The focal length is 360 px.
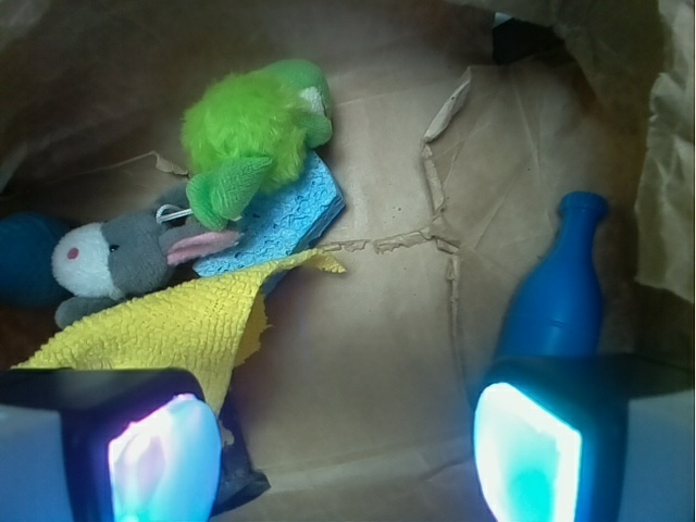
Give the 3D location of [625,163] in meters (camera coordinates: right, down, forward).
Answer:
(0.118, -0.041, 0.134)

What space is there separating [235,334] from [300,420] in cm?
7.7

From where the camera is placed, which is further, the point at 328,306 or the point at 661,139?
the point at 328,306

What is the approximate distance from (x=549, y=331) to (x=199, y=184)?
0.431ft

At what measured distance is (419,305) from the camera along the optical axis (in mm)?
156

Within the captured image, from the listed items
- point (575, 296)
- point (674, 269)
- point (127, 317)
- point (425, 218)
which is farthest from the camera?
point (425, 218)

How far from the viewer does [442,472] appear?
0.154 m

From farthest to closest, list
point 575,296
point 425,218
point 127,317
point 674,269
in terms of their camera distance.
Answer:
point 425,218, point 575,296, point 127,317, point 674,269

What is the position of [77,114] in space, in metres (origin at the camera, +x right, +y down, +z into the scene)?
(-0.106, -0.064, 0.142)

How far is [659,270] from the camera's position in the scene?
0.078 meters

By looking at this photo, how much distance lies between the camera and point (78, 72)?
0.124 meters

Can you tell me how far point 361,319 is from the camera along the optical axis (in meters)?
0.157

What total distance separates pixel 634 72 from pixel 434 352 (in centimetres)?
12.1

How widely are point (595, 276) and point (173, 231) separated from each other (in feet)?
0.519

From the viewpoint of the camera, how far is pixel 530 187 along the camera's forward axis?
0.499 feet

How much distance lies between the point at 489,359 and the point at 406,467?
6.1 centimetres

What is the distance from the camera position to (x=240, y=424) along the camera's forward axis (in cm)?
16.1

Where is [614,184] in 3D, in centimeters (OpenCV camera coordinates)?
(11.6, -3.4, 13.8)

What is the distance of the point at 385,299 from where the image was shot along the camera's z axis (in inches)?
6.16

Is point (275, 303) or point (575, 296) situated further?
point (275, 303)

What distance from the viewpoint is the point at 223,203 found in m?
0.106

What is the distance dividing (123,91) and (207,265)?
0.273 ft

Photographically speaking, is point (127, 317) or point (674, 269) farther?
point (127, 317)
